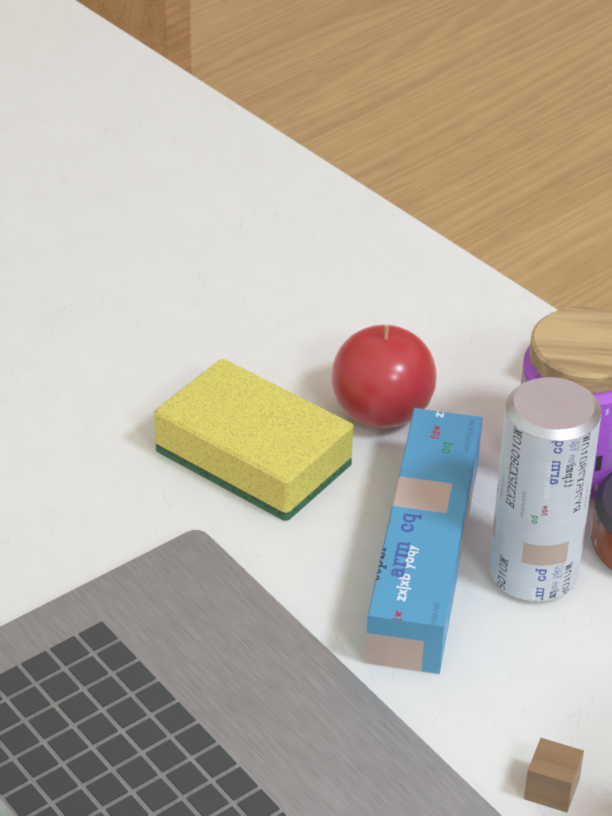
**i need the depth for the can near x=543, y=488
No need to be exact. Tell me briefly.**
Depth: 1.2 meters.

**Give me the range from the camera to the box near x=424, y=543. No need to be exact. Tell me briefly.**
1.2 meters or so.

**What is the distance between the camera and the block near x=554, y=774? No need to be exact. Tell me briefly.**
I'd say 1.1 meters.

